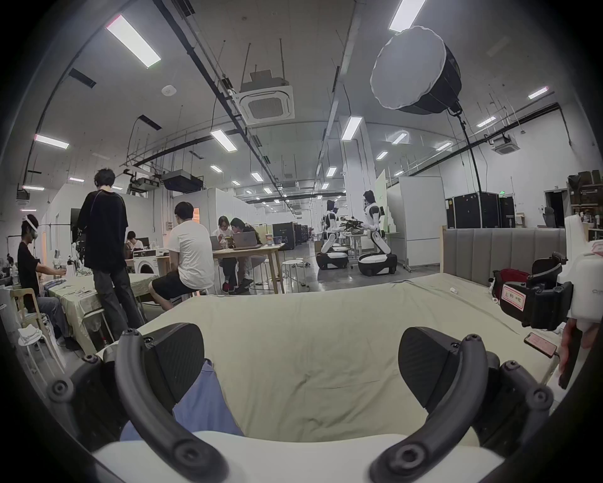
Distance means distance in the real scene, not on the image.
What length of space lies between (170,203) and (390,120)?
31.613 feet

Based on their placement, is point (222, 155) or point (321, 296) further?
point (222, 155)

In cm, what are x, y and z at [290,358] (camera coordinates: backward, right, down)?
(-50.9, -3.6, 38.5)

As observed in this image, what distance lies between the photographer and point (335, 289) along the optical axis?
260.5 centimetres

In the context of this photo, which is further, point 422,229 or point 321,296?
point 422,229

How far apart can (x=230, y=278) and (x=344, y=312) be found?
89.85 inches

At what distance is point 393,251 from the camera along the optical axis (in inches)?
142.92

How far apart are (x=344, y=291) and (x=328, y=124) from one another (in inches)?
207.11

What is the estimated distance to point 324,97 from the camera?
4280 mm

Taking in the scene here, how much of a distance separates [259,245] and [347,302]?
5.180 ft

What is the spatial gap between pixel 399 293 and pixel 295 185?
8.249m

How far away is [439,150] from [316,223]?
23.156 ft

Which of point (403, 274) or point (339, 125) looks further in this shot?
point (339, 125)

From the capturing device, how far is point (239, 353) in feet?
1.762

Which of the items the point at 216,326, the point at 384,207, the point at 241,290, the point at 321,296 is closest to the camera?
the point at 216,326

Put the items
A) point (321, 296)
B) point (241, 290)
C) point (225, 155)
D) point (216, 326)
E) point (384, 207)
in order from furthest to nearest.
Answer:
point (225, 155) > point (384, 207) > point (241, 290) > point (321, 296) > point (216, 326)

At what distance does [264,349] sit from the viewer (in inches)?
22.34

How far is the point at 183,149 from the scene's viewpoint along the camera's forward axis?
19.183 feet

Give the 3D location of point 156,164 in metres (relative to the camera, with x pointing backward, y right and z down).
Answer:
(-5.165, -5.822, -3.090)

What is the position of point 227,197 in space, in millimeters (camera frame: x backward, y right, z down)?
(-7434, -3325, -2009)

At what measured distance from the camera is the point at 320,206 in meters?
8.055

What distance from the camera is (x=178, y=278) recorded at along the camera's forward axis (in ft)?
4.481

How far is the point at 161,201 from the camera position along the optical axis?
5.760m
